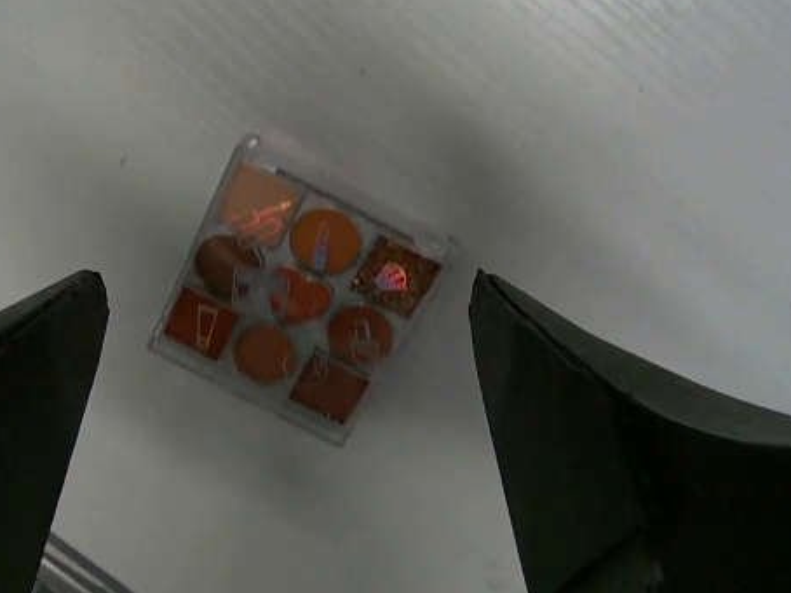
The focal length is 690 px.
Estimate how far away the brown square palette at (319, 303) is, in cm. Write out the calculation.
Physical size ≈ 6.6 cm
Endpoints: (196, 239), (401, 347)
Size in pixels = √((401 − 196)² + (347 − 239)²) = 232 px
Distance = focal length × physical size / size in pixels = 690 × 6.6 / 232 = 19.6 cm
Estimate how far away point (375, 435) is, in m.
0.21
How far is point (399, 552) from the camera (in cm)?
22.1
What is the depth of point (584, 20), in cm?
16.2
